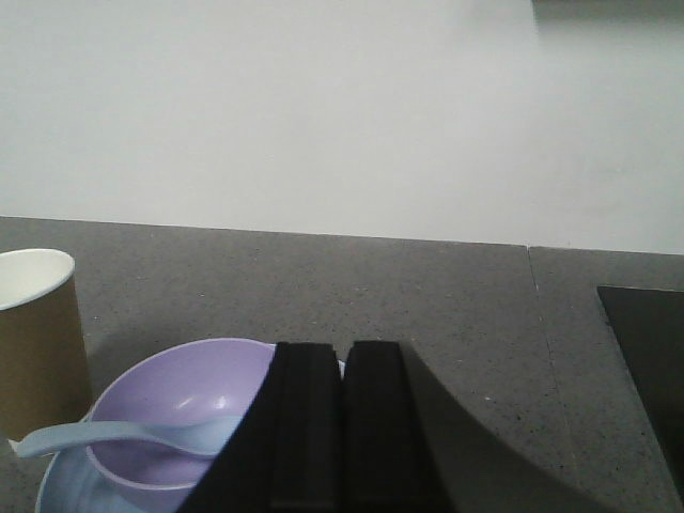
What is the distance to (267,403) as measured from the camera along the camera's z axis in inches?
3.51

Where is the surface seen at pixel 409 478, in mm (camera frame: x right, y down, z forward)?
(10, 34, 76)

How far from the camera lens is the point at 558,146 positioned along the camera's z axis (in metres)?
0.61

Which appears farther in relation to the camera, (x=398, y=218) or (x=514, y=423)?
(x=398, y=218)

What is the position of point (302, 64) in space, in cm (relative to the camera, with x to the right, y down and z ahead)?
(-4.7, -21.2, 64.2)

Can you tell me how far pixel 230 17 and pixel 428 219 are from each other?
0.35m

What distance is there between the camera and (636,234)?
2.071 feet

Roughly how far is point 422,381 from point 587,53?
0.58 meters

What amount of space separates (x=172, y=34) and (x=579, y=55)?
47.8 cm

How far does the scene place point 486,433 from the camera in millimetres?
80

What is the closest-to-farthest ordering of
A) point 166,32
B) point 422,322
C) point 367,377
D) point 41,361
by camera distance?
point 367,377
point 41,361
point 422,322
point 166,32

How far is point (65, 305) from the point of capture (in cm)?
36.4

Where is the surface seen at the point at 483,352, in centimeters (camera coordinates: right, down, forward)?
(12.6, 10.0, 47.2)

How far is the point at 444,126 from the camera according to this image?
63.2 cm

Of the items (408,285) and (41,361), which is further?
(408,285)

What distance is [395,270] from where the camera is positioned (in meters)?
0.62

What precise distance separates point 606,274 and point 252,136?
457 millimetres

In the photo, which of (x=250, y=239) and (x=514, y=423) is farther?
(x=250, y=239)

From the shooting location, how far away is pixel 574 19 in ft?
1.83

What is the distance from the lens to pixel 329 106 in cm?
65.5

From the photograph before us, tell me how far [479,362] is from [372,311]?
124 mm

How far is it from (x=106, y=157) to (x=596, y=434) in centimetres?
69.0

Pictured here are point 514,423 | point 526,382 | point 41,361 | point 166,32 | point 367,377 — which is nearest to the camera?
point 367,377
